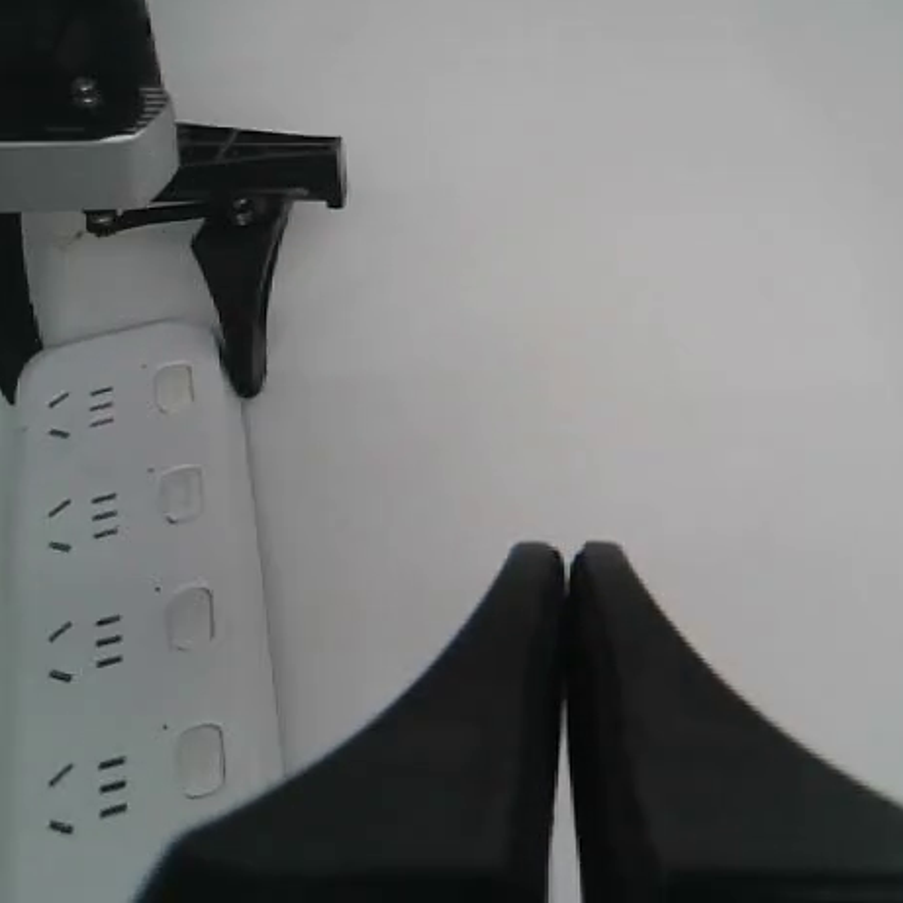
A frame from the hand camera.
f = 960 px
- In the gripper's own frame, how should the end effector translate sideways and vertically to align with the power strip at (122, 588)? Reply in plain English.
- Shift 5.2 inches to the left and 3.4 inches down.
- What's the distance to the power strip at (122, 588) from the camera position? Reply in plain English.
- Roughly 11.8 inches from the viewpoint.
